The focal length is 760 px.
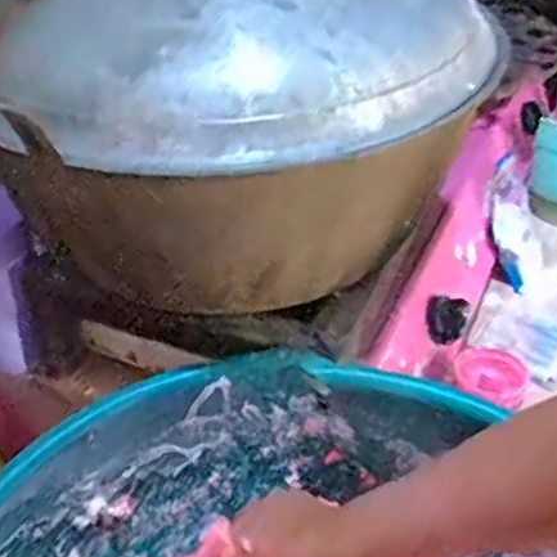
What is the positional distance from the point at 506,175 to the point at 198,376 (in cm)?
49.2

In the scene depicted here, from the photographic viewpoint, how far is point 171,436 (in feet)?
1.80

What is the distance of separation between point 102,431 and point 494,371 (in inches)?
14.65

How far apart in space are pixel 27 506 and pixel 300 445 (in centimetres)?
20.4

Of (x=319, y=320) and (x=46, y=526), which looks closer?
(x=46, y=526)

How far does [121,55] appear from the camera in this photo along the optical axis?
49.5cm

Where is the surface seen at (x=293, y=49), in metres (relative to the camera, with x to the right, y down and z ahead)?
(0.010, -0.151, 0.494)

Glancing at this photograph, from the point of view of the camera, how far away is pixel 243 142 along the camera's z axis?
0.48m

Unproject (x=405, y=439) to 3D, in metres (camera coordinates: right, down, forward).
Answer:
(0.088, 0.112, 0.544)

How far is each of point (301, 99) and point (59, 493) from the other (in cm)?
30.0

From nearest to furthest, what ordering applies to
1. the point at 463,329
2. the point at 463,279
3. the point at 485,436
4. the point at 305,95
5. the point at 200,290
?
the point at 485,436 < the point at 305,95 < the point at 200,290 < the point at 463,329 < the point at 463,279

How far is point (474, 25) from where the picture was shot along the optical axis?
1.967 ft

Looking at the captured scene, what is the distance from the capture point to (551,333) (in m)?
0.81

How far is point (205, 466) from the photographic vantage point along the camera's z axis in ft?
1.89

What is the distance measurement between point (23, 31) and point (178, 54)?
0.13m

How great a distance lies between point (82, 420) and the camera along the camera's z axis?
19.84 inches

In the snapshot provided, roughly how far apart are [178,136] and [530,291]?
1.745 ft

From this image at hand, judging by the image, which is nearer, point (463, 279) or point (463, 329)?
point (463, 329)

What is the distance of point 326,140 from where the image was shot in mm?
488

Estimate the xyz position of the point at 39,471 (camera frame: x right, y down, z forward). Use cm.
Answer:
(-15.2, 12.2, 48.3)

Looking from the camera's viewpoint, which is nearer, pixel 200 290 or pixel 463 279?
pixel 200 290

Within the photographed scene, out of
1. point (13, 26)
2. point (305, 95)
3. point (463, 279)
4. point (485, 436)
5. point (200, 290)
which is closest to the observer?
point (485, 436)

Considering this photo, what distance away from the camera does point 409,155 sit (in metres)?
0.59
